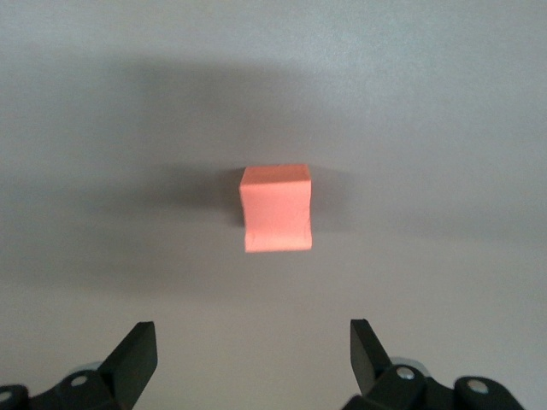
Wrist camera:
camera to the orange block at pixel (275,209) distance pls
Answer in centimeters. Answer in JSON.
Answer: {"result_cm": 28.3}
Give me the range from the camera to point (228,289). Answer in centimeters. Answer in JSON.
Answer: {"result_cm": 38.4}
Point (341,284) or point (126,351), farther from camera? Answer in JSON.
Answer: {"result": "point (341,284)"}
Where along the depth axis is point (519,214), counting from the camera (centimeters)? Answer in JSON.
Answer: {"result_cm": 33.8}
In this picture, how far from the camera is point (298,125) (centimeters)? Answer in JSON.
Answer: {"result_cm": 31.1}
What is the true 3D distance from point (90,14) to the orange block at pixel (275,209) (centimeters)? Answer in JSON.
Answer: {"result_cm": 23.0}
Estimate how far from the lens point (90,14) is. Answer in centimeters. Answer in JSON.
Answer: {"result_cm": 27.9}
